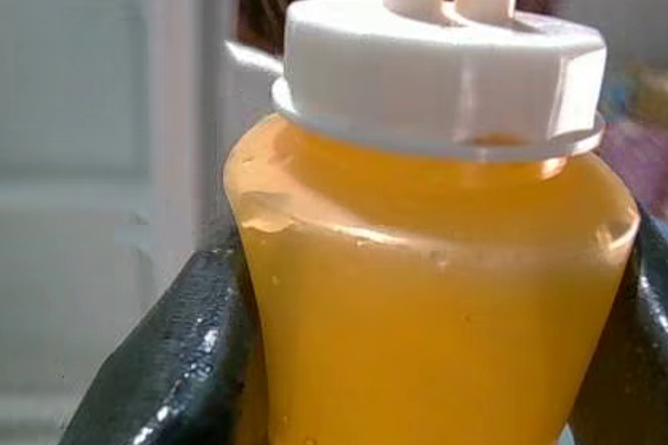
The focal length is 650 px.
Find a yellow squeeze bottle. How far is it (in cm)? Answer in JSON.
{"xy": [439, 232], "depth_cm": 6.1}
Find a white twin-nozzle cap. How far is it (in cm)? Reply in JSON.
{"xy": [399, 70], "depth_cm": 6.0}
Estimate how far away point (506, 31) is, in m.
0.063
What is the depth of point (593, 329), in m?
0.069
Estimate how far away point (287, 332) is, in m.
0.068
